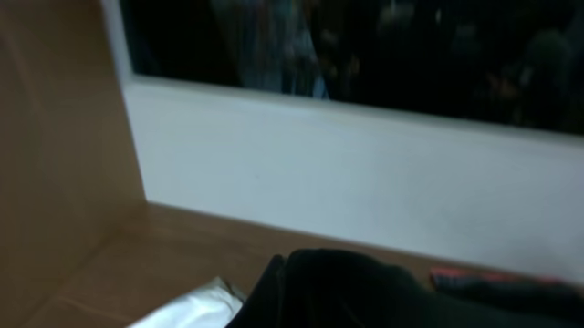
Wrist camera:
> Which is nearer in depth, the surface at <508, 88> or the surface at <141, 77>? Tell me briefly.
The surface at <508, 88>, by the look of it.
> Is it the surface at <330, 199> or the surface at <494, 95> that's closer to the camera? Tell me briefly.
Should be the surface at <494, 95>.
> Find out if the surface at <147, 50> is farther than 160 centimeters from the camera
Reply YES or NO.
NO
